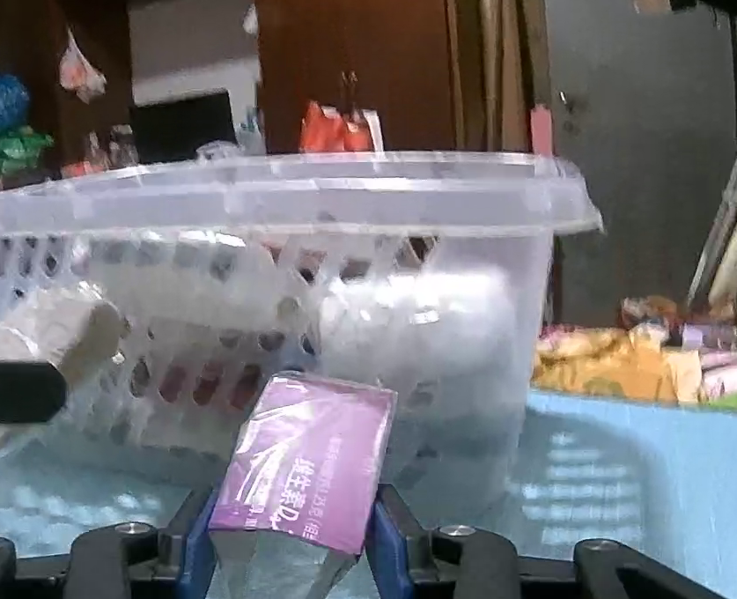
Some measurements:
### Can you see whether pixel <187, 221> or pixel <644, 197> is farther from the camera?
pixel <644, 197>

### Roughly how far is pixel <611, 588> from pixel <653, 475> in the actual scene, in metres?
0.224m

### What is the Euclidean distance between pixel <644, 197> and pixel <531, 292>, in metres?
2.464m

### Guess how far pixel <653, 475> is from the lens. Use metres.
0.272m

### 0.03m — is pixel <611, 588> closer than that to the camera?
no

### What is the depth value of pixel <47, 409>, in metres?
0.153m

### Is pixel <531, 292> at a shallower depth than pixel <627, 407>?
yes

